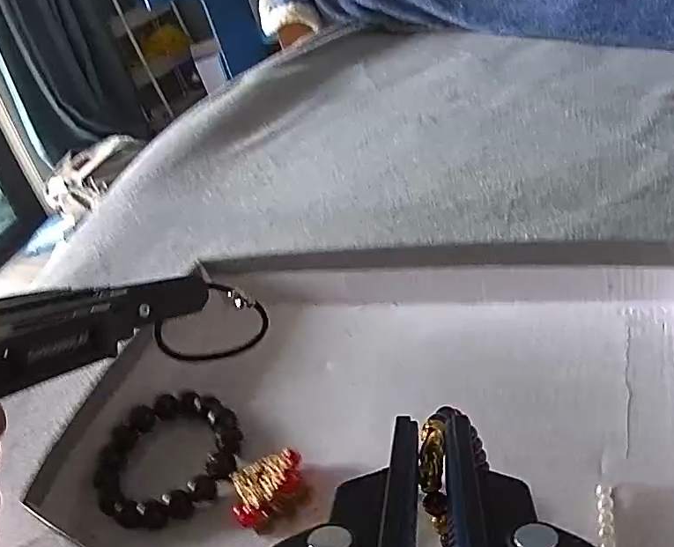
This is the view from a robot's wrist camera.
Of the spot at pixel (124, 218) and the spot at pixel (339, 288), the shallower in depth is the spot at pixel (339, 288).
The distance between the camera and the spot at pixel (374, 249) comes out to 28.4 cm.
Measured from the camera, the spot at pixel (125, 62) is 192.8 cm away.
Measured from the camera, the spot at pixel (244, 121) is 63.4 cm away.
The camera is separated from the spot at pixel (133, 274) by 44.1 cm.
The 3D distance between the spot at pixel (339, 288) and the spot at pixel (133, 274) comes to 22.2 cm.
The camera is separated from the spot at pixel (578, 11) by 64.4 cm.
